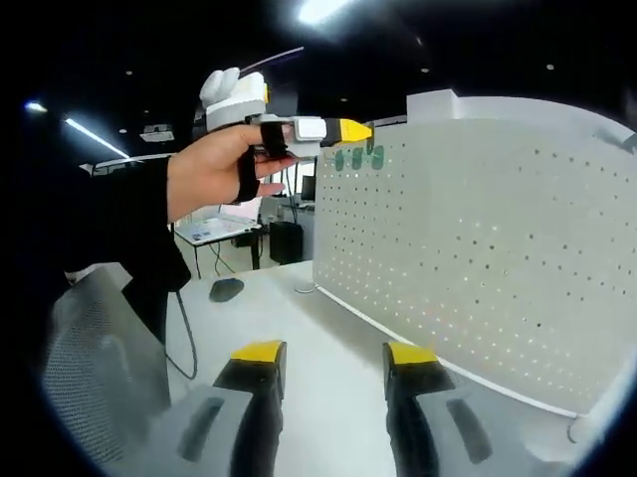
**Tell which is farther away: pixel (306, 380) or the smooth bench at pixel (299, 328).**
smooth bench at pixel (299, 328)

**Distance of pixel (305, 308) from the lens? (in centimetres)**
44.5

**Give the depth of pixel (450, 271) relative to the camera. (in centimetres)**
26.2

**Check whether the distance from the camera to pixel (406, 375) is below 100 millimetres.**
Yes

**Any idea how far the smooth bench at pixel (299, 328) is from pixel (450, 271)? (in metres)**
0.281

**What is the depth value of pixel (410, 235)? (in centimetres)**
31.0

